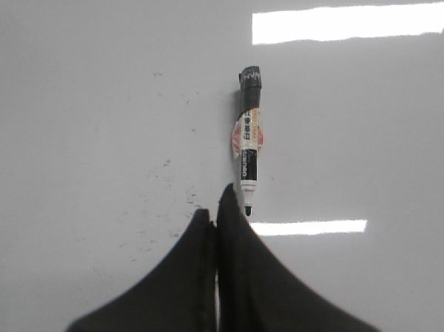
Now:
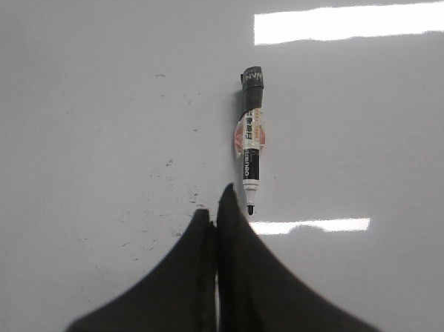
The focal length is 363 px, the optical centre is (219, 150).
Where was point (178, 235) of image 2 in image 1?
[176, 235]
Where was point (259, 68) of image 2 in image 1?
[257, 68]
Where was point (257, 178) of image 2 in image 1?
[255, 178]
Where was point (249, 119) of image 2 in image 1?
[247, 119]
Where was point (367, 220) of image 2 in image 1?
[365, 222]
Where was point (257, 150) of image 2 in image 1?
[255, 151]
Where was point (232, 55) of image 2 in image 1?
[230, 54]
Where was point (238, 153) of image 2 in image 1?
[236, 154]
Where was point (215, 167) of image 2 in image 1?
[213, 167]
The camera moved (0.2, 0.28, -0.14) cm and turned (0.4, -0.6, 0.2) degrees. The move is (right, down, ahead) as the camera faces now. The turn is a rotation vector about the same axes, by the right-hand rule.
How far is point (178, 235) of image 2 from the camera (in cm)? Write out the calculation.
Same point in image 1: (176, 235)
Lens distortion: small
With the camera's turn undone = (176, 235) rotated by (-0.4, 0.6, -0.2) degrees = (180, 238)
Shift in y = 238 - 235 = 3 px, too small to triangulate
Depth ≈ 33.7 cm
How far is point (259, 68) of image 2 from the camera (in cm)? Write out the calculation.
Same point in image 1: (257, 68)
Lens distortion: small
With the camera's turn undone = (257, 68) rotated by (-0.4, 0.6, -0.2) degrees = (261, 70)
Shift in x = 261 - 259 = 2 px, too small to triangulate
Depth ≈ 34.2 cm
